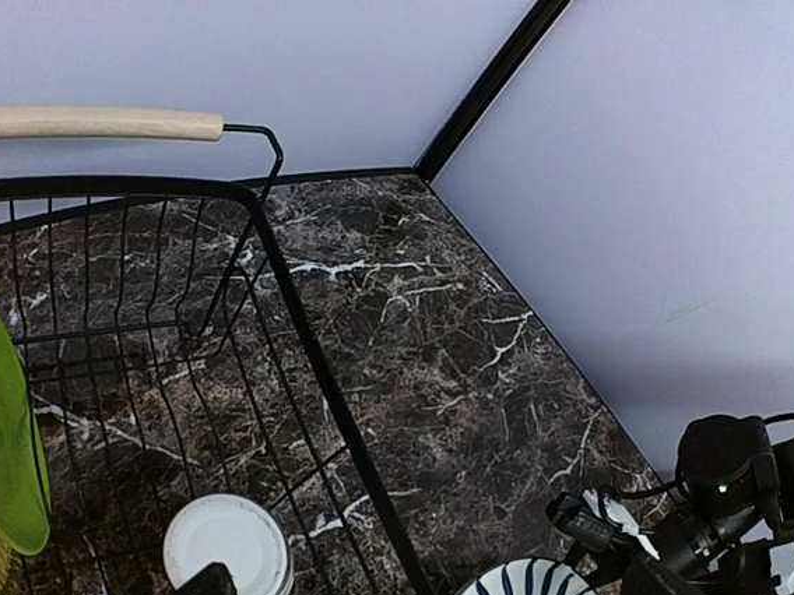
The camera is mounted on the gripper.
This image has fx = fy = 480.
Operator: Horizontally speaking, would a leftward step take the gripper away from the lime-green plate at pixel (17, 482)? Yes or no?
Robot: No.
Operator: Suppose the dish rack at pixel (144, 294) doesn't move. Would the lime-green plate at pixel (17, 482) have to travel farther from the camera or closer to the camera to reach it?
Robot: Farther.
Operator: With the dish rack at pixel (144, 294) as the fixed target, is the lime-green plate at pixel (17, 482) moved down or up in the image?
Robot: Up.
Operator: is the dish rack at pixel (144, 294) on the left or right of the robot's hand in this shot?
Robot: Left.
